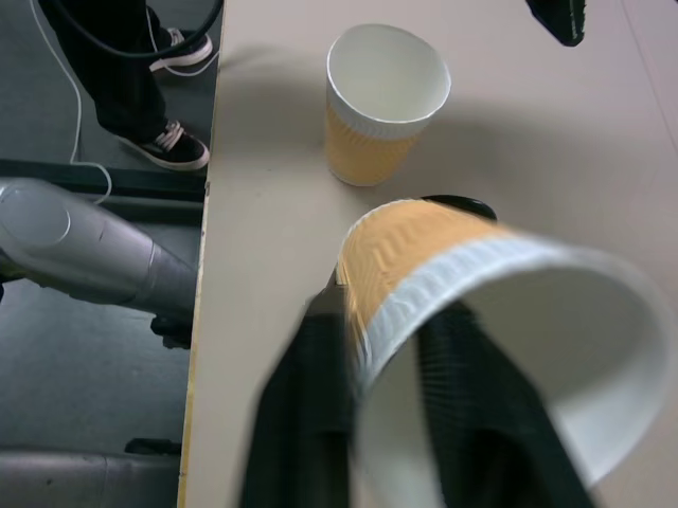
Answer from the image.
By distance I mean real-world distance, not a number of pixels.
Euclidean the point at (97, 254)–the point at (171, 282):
10.1 centimeters
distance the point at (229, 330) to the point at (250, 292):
2.8 centimeters
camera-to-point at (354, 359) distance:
7.0 centimeters
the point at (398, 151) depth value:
26.9 centimeters
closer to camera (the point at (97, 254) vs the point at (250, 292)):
The point at (250, 292)
